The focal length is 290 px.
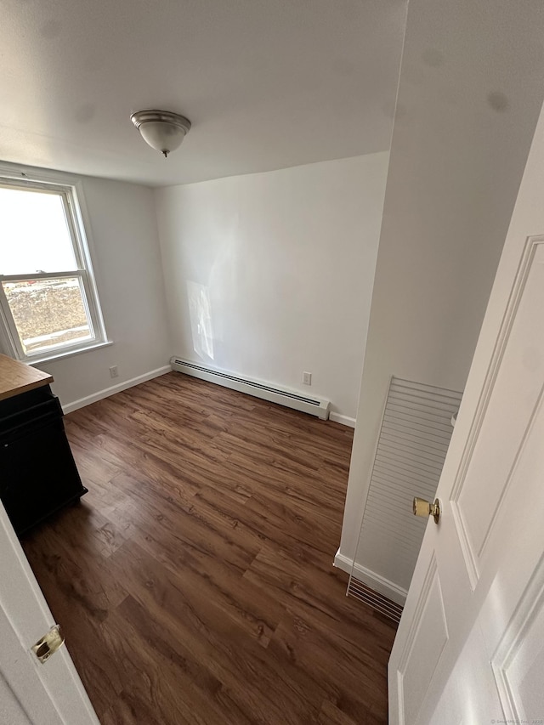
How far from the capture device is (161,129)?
138 cm

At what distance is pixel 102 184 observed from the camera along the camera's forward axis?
2.73m

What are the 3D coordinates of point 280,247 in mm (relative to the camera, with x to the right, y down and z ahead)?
(72, -1020, 2564)

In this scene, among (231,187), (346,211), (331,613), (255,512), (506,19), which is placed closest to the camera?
(506,19)

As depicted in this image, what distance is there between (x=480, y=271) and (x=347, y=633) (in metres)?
1.53

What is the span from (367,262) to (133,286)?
2.49m

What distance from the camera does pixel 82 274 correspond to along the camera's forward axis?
2.82 meters

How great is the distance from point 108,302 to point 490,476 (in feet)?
11.1

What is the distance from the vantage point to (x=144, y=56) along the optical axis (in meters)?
0.95

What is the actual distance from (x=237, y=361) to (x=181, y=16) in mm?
2655

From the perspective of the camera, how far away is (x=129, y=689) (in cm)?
108

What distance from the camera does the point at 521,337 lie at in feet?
1.73

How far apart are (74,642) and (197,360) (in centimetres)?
270

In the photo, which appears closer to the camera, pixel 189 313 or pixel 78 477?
pixel 78 477

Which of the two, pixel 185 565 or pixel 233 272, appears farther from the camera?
pixel 233 272

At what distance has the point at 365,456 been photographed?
4.11 ft

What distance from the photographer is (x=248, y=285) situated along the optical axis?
286 cm

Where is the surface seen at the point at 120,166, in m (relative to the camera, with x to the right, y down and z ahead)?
(-1.18, -1.53, 2.25)

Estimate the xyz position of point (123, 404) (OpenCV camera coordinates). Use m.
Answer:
(-1.55, 0.44, 3.02)

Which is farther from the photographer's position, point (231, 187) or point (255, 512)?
point (231, 187)

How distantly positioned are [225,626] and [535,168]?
71.0 inches

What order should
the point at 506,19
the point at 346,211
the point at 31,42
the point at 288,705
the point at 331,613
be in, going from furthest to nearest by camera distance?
the point at 346,211 > the point at 331,613 > the point at 288,705 > the point at 31,42 > the point at 506,19

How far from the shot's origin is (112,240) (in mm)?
2926
